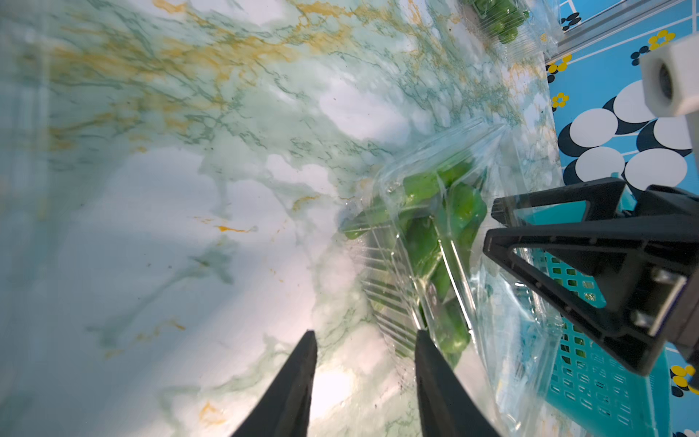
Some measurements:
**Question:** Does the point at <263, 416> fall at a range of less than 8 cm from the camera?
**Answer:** yes

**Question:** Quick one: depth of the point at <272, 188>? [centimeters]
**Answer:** 13 cm

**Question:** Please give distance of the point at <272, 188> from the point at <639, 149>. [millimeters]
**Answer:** 719 mm

